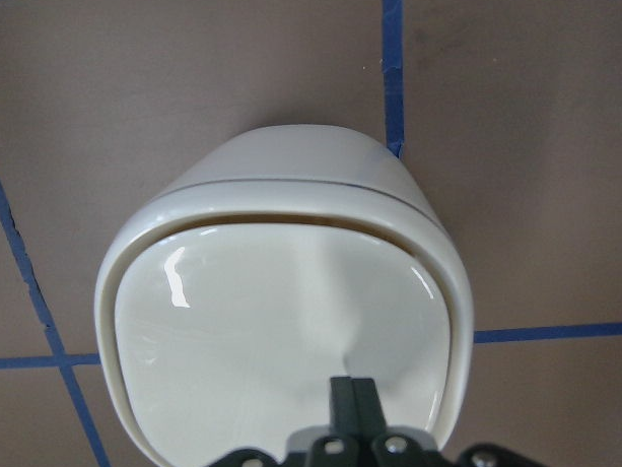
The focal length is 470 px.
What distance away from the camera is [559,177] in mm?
263

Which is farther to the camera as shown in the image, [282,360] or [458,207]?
[458,207]

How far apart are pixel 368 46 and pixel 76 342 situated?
27.9 centimetres

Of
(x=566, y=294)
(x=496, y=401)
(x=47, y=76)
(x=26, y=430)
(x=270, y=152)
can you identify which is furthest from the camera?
(x=26, y=430)

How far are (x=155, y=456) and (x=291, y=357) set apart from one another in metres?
0.073

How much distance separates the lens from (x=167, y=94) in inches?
10.18

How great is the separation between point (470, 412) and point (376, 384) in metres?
0.217

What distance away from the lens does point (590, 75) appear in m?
0.240

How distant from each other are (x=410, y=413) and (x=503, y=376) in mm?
191

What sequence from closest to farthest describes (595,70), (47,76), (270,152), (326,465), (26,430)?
(326,465)
(270,152)
(595,70)
(47,76)
(26,430)

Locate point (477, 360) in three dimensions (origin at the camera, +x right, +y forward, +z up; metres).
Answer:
(0.114, 0.319, -0.087)

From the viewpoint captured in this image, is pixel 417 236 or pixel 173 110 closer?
pixel 417 236

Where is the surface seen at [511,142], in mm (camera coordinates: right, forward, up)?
(111, 257, 50)

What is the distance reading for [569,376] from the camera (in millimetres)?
320

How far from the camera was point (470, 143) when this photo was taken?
25.9 cm

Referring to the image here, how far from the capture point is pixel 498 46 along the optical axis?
23.7 cm

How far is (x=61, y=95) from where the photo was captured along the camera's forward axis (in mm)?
262

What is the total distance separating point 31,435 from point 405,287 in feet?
1.227

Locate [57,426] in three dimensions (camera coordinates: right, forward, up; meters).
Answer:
(-0.200, 0.371, -0.152)

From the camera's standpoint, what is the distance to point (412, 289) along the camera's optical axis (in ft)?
0.473

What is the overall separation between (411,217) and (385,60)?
0.437ft

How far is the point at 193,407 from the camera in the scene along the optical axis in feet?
0.553

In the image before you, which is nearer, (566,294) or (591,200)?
(591,200)
